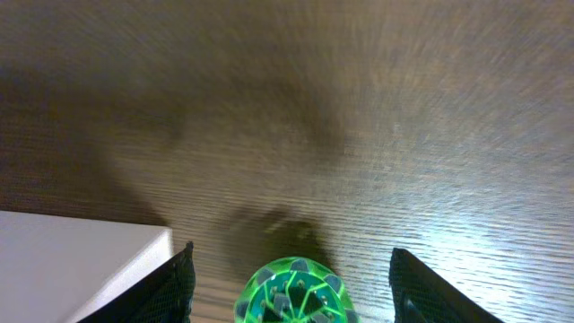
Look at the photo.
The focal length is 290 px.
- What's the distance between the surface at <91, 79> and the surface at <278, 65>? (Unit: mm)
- It's about 91 millimeters.
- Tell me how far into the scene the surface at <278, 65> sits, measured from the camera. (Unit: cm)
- About 12.3 centimeters from the camera.
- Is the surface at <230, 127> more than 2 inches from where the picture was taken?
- Yep.
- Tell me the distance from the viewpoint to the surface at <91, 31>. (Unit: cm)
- Estimated at 13.3 centimeters.
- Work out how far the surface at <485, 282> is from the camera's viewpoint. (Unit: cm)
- Depth: 13.3 centimeters.
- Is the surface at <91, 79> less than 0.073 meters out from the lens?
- Nope.
